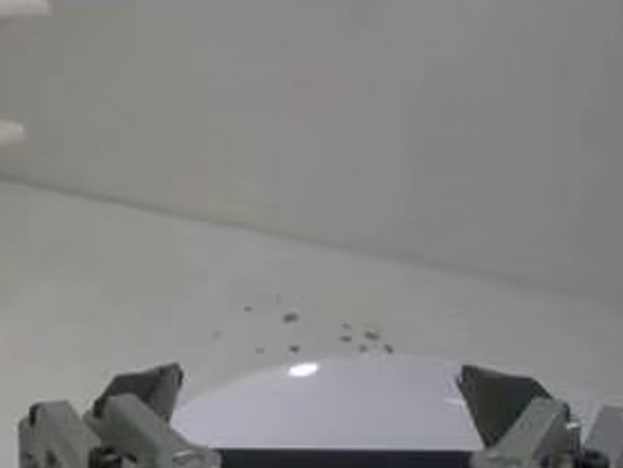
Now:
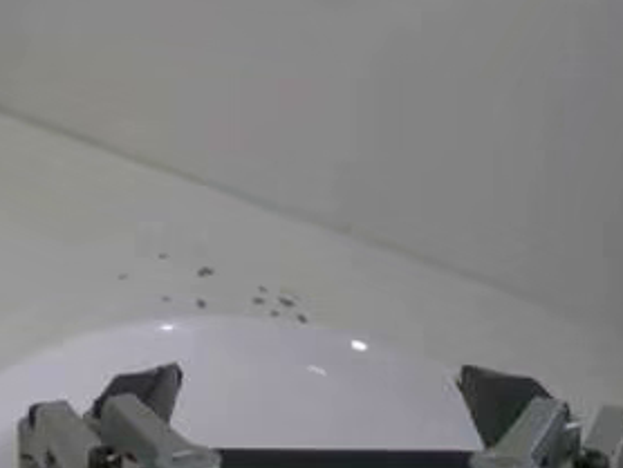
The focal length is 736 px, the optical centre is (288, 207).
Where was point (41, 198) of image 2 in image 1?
[124, 270]
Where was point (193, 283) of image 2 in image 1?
[282, 330]
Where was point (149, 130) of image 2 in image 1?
[209, 191]
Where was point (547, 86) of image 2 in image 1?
[588, 94]
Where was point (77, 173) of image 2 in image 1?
[150, 241]
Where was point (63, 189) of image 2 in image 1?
[142, 258]
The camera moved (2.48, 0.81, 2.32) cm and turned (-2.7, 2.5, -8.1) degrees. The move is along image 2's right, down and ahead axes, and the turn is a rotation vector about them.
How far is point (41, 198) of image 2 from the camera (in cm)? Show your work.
Match in image 1: (124, 270)
Lens distortion: small
With the camera's turn undone = (124, 270) rotated by (2.7, -2.5, 8.1) degrees = (86, 210)
Shift in x = 86 - 41 = 45 px
Pixels from centre = 86 - 288 = -202 px
Depth = (focal length × move right - pixels from centre × move ahead) / shift = (736 × 2.48 - (-202) × 2.32) / 45 = (1825.28 - (-468.64)) / 45 = 2293.92 / 45 = 51.0 cm
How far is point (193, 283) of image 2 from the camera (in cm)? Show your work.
Match in image 1: (282, 330)
Lens distortion: small
With the camera's turn undone = (282, 330) rotated by (2.7, -2.5, 8.1) degrees = (235, 291)
Shift in x = 235 - 193 = 42 px
Pixels from centre = 235 - 288 = -53 px
Depth = (focal length × move right - pixels from centre × move ahead) / shift = (736 × 2.48 - (-53) × 2.32) / 42 = (1825.28 - (-122.96)) / 42 = 1948.24 / 42 = 46.4 cm
